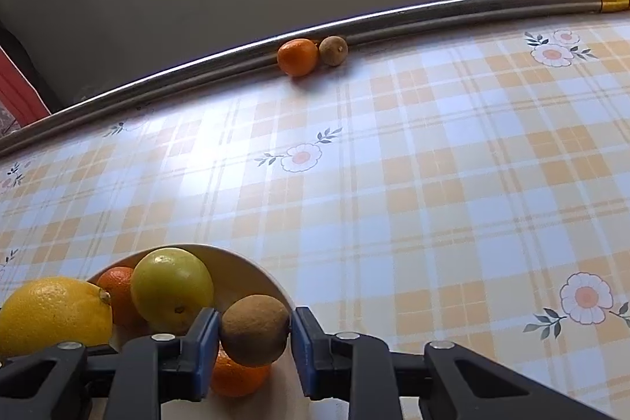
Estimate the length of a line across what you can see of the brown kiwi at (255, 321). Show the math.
Real size ≈ 2.4 cm
Opposite edges: (255, 294), (255, 367)
Size in pixels = 367 - 294 = 73 px
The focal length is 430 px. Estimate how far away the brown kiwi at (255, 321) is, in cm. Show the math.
Depth = focal length · real size / size in pixels = 430 · 2.4 / 73 = 14.1 cm
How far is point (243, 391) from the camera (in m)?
0.195
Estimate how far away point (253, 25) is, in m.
1.405
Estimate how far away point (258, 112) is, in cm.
37.9
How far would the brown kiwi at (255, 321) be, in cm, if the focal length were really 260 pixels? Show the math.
Depth = focal length · real size / size in pixels = 260 · 2.4 / 73 = 8.5 cm
